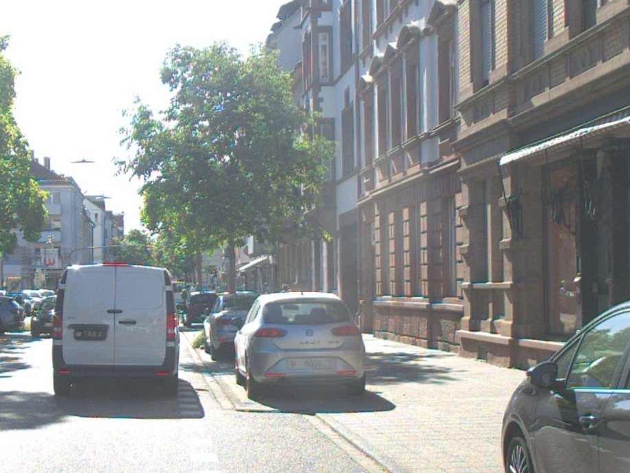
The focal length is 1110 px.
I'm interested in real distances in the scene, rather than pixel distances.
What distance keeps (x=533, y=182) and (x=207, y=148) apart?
12.5 meters

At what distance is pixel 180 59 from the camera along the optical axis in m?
31.2

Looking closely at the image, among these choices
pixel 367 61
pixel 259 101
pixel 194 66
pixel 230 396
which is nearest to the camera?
pixel 230 396

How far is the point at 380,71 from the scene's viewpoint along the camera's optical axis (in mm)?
32432

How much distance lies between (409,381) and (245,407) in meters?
4.16

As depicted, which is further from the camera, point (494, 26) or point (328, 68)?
point (328, 68)

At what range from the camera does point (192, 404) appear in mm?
14917

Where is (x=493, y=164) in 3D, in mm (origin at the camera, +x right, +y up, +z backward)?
(3499, 1349, -22416)

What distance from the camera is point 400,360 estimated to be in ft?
75.1

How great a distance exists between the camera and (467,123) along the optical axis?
24.3 m

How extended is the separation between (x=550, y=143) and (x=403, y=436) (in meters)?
8.22

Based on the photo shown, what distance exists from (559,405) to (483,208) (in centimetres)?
1742

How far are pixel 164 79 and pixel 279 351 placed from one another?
55.6 feet

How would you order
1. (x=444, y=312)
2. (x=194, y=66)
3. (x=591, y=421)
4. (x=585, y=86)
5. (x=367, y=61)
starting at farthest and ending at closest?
(x=367, y=61) > (x=194, y=66) > (x=444, y=312) > (x=585, y=86) > (x=591, y=421)

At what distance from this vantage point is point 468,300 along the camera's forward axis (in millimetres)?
24358

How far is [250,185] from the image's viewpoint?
28.6 m

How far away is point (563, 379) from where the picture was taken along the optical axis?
21.7 feet

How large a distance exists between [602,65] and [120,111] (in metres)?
17.5

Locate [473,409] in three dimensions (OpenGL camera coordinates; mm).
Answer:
(1964, -2060, -14020)

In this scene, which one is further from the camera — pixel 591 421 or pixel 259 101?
pixel 259 101

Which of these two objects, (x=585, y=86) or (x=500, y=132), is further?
(x=500, y=132)

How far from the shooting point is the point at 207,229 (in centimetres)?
2947

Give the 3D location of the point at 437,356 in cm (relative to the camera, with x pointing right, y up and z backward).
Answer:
(259, -243, -2376)
